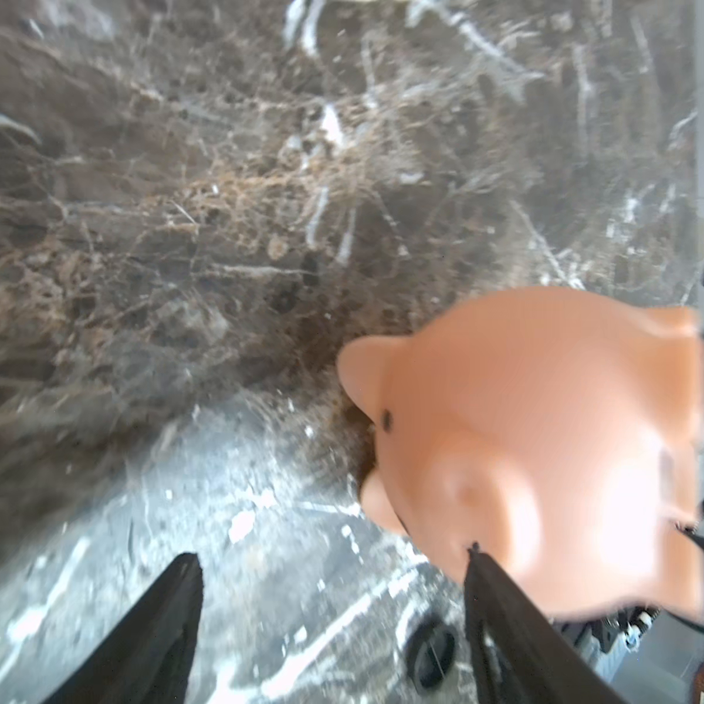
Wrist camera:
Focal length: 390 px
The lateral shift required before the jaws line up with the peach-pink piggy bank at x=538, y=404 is 5.6 cm right.
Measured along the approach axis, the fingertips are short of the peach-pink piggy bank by 2.8 cm.
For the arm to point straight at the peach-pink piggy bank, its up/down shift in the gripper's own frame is 2.7 cm up.
